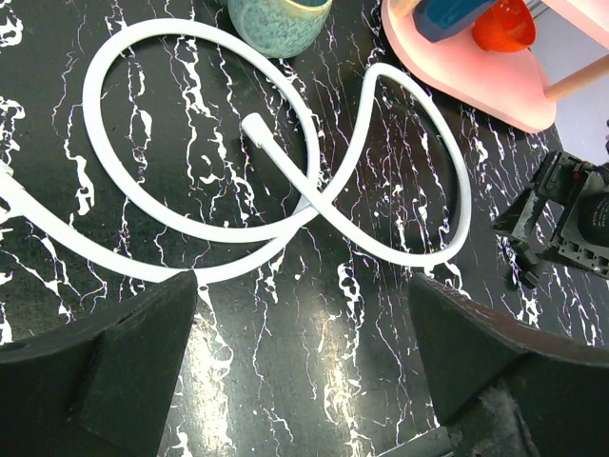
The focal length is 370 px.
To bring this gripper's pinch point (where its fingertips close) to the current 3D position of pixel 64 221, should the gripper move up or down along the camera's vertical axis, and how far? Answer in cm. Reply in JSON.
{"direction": "up", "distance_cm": 2.8}

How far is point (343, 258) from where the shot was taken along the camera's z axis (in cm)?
41.7

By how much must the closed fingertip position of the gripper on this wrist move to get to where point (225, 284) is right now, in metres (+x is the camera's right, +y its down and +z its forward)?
(-0.074, 0.030, 0.198)

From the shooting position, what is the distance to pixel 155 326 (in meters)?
0.11

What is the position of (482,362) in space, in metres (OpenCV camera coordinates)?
(0.042, 0.031, 0.088)

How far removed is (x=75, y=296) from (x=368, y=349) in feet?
0.94

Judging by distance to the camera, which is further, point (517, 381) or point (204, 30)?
point (204, 30)

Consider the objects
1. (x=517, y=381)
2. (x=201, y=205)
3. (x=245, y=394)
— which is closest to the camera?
(x=517, y=381)

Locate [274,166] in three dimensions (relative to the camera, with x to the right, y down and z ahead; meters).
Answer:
(-0.034, -0.071, 0.403)

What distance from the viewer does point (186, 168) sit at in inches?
14.07

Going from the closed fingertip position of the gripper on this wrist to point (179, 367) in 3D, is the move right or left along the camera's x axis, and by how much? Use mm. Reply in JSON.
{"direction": "left", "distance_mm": 43}

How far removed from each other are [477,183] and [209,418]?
0.49 m

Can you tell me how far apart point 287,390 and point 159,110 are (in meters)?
0.30

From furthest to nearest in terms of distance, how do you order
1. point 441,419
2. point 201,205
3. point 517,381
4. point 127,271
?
1. point 201,205
2. point 127,271
3. point 441,419
4. point 517,381

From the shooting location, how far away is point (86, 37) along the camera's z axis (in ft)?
1.12

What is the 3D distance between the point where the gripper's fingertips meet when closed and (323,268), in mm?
254

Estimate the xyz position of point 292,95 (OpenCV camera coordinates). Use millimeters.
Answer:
(-15, -155, 422)

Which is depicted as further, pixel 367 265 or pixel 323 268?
pixel 367 265

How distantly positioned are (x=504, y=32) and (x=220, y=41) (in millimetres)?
435

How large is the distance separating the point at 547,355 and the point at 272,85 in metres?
0.42

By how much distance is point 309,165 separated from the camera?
1.350 ft

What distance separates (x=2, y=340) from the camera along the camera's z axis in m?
0.26

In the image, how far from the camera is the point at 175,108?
1.202ft

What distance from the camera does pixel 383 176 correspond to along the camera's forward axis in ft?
1.56

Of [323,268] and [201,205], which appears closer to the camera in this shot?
[201,205]

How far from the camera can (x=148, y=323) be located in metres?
0.10

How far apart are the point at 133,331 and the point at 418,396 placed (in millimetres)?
402
